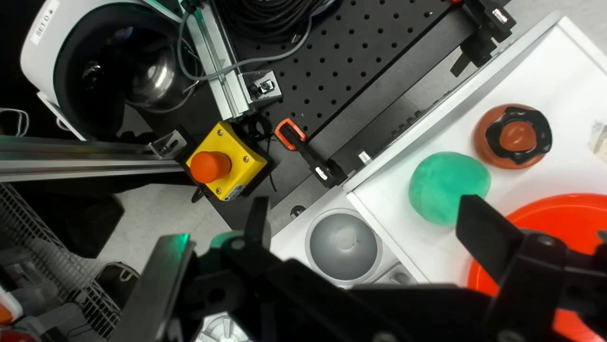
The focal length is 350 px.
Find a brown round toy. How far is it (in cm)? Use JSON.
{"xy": [513, 133], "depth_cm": 30.4}
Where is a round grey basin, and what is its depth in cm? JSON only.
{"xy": [342, 241], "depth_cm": 78.2}
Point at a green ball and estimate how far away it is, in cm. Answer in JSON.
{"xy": [452, 176], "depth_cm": 28.6}
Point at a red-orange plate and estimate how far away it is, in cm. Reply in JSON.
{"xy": [567, 216], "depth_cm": 31.2}
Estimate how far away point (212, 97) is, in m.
0.508
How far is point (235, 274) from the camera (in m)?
0.109
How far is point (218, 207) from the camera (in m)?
0.511
